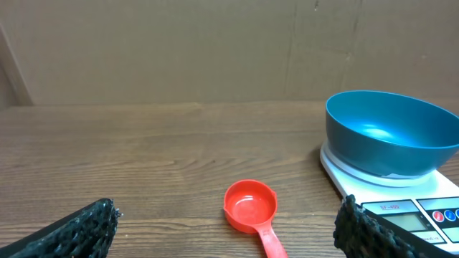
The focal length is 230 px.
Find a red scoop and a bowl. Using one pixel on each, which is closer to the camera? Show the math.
Red scoop: at (251, 200), depth: about 30.4 cm
Bowl: at (392, 132), depth: about 37.7 cm
Comparison: 30.4 < 37.7
Closer: red scoop
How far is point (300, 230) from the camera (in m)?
0.279
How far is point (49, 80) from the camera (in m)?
0.575
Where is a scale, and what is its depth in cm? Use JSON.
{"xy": [414, 201], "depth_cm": 28.7}
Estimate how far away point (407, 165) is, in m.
0.267
